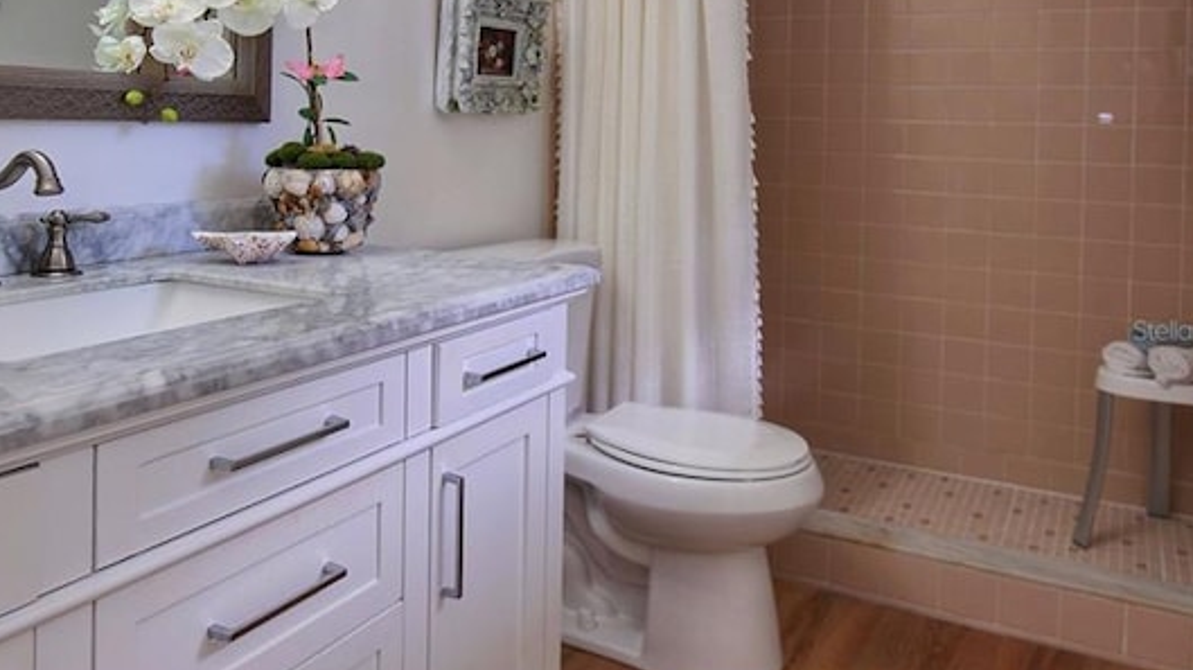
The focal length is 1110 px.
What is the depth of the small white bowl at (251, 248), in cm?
166.4
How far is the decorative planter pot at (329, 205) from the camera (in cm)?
178.4
